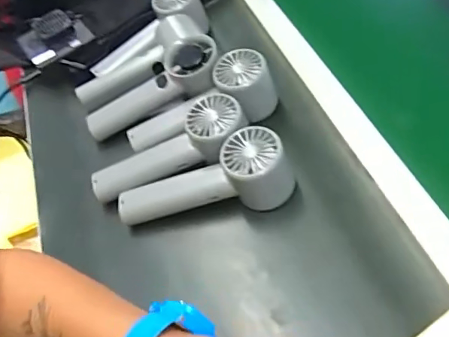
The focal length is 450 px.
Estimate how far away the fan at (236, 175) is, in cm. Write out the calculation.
Edges: (118, 197), (295, 177)
Physical span ≈ 16.2 cm
Span in pixels = sqrt((295 - 118)^2 + (197 - 177)^2) = 178 px
Distance = focal length * physical span / span in pixels = 450 * 16.2 / 178 = 41.0 cm
